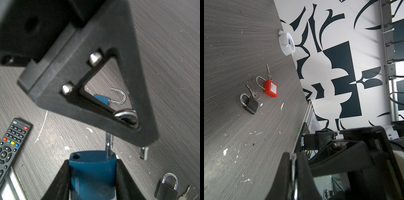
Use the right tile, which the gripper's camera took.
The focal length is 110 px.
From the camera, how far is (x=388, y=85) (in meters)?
0.633

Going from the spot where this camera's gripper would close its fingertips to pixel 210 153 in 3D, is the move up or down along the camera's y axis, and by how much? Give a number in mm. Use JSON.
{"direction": "down", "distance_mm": 33}

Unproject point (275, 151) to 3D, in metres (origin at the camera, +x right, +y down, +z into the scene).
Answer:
(-0.085, 0.140, 0.327)

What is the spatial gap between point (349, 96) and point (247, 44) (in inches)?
23.88

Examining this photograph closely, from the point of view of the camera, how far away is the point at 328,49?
0.619 meters

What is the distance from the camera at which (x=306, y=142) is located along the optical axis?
48.2 centimetres

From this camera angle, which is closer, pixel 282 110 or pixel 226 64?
pixel 226 64

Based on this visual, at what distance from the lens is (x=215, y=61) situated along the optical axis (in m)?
0.198

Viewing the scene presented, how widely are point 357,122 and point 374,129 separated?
707 millimetres

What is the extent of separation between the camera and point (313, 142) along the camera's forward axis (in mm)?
470

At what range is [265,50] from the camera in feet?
1.197

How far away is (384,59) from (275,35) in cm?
53.3

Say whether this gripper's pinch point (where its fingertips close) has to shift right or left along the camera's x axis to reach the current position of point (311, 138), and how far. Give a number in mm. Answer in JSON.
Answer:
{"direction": "right", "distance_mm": 41}

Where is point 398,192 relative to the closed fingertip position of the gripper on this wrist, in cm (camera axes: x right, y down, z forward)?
(9.3, 2.9, 1.6)

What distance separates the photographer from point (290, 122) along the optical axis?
45.0 cm

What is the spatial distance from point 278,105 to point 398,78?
61.5cm

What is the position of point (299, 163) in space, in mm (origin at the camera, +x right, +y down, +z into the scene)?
(-4, 41, 79)

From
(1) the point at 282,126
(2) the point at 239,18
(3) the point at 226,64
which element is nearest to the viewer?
(3) the point at 226,64

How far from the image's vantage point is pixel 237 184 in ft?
0.665

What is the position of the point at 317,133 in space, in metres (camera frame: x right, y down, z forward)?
(0.051, 0.126, 0.463)

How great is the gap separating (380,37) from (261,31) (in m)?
0.542

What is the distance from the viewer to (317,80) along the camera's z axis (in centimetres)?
70.3

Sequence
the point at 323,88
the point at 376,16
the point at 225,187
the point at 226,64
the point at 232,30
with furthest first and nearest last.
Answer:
the point at 323,88 → the point at 376,16 → the point at 232,30 → the point at 226,64 → the point at 225,187

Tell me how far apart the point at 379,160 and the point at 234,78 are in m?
0.272

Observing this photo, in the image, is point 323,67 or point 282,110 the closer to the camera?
point 282,110

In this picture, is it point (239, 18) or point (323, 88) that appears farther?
point (323, 88)

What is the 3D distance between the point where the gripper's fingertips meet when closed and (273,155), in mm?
256
